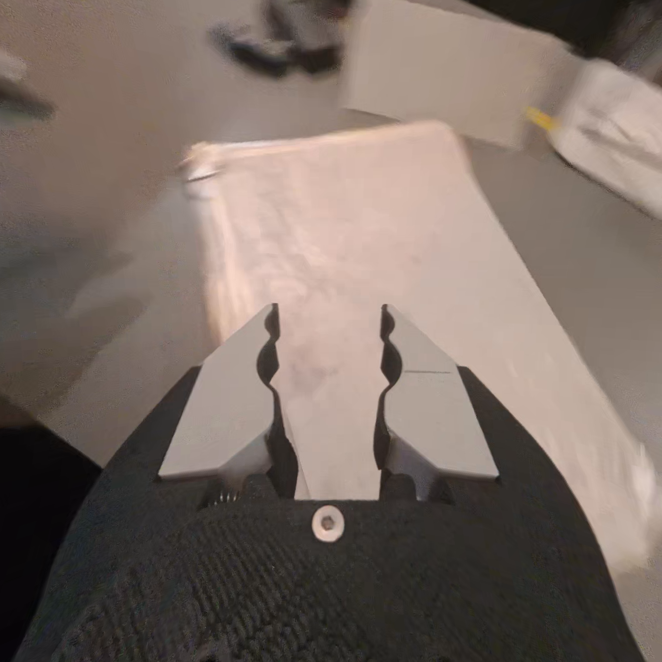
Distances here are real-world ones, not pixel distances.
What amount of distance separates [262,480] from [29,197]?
1.249 ft

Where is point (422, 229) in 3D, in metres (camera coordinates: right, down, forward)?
(0.100, -0.110, 0.301)

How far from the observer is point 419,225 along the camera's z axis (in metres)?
0.303

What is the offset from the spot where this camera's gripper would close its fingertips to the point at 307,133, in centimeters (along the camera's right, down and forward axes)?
(-2.7, -21.9, 17.3)

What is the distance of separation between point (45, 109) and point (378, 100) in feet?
1.051

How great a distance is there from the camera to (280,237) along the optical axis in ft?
0.923

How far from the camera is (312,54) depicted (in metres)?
0.340

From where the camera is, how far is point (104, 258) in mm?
257

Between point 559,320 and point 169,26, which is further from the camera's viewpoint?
point 169,26

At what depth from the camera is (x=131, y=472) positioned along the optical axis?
6.2 centimetres

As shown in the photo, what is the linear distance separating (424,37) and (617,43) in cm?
74.2

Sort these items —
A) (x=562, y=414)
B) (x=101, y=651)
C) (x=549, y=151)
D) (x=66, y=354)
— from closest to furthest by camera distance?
(x=101, y=651) < (x=66, y=354) < (x=562, y=414) < (x=549, y=151)

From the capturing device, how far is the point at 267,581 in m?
0.043

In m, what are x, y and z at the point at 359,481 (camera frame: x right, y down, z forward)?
(0.023, 0.121, 0.223)

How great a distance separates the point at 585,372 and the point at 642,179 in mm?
287

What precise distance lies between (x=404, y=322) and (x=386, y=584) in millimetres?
88

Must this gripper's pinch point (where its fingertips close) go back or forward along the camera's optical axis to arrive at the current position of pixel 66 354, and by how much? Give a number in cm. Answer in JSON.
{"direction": "forward", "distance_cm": 7.6}

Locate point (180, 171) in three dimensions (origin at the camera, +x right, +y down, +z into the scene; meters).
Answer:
(-0.160, -0.169, 0.294)

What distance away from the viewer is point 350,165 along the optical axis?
31.7 cm

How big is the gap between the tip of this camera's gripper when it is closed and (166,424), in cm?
9.9

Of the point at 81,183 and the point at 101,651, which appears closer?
the point at 101,651

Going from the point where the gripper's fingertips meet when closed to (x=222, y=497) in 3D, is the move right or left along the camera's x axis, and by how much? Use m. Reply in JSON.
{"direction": "left", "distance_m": 0.025}

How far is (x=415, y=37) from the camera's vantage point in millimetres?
305

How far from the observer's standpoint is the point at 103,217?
0.269m

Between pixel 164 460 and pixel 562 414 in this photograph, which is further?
pixel 562 414

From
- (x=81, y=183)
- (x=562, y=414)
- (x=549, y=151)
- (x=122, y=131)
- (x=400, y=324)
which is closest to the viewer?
(x=400, y=324)

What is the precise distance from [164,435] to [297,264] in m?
0.224
